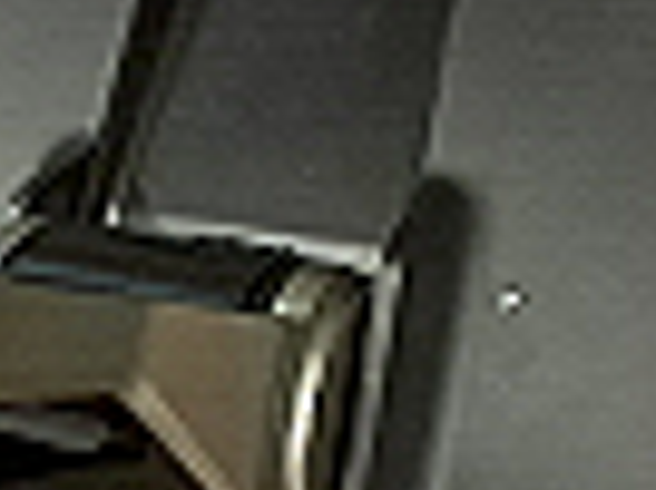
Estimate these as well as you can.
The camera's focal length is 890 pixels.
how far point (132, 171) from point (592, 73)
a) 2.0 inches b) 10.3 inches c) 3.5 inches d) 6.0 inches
b

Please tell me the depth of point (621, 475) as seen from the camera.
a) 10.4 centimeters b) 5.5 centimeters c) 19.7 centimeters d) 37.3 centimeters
d

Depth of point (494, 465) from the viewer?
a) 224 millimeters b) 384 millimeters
b

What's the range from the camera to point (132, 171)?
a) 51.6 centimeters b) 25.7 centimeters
a

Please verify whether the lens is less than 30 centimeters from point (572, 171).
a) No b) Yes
a

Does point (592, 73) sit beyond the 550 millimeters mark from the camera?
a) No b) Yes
a

